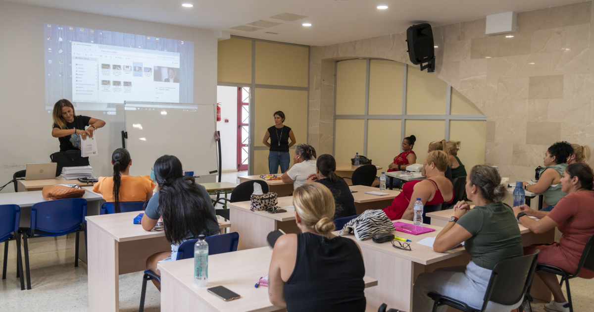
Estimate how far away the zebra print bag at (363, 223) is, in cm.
300.6
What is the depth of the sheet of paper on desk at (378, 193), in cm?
508.6
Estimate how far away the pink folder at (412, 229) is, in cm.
326.1
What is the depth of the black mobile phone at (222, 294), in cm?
207.2
